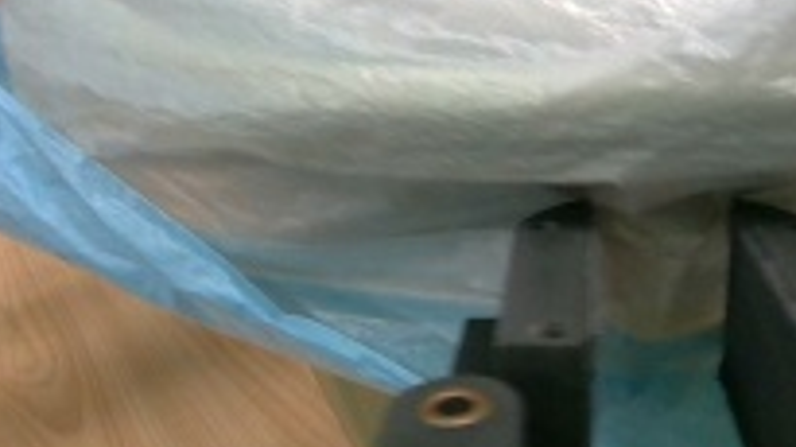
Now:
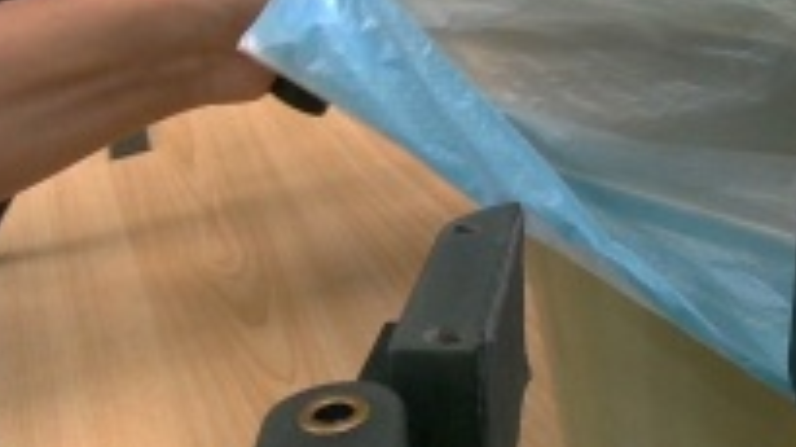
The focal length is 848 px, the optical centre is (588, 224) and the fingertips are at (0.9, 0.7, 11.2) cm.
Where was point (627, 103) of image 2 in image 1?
[277, 213]
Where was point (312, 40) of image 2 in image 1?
out of view
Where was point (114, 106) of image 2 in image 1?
out of view
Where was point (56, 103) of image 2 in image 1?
out of view
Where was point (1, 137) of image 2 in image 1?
out of view
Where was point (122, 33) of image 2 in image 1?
out of view
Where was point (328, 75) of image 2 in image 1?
out of view
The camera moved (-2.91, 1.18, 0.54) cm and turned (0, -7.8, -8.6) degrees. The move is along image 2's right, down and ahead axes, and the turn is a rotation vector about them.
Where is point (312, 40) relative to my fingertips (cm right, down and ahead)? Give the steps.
In image 1: out of view, so can't triangulate
Depth by eye ≈ 13.9 cm
Right of the camera = (x − centre x) × depth ÷ focal length = (312 − 588) × 13.9 ÷ 848 = -4.5 cm
Down from the camera = (y − centre y) × depth ÷ focal length = (40 − 224) × 13.9 ÷ 848 = -3.0 cm
From the fingertips = (right, down, depth) − fingertips = (-4.5, -3.0, 13.9) − (0.9, 0.7, 11.2) = (-5.4, -3.7, 2.7) cm
If I closed now, would that point be between the fingertips? no
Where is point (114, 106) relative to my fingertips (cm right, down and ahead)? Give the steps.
In image 1: out of view, so can't triangulate
Depth by eye ≈ 28.4 cm
Right of the camera = (x − centre x) × depth ÷ focal length = (114 − 588) × 28.4 ÷ 848 = -15.9 cm
Down from the camera = (y − centre y) × depth ÷ focal length = (106 − 224) × 28.4 ÷ 848 = -4.0 cm
From the fingertips = (right, down, depth) − fingertips = (-15.9, -4.0, 28.4) − (0.9, 0.7, 11.2) = (-16.8, -4.7, 17.2) cm
If I closed now, would that point be between the fingertips? no
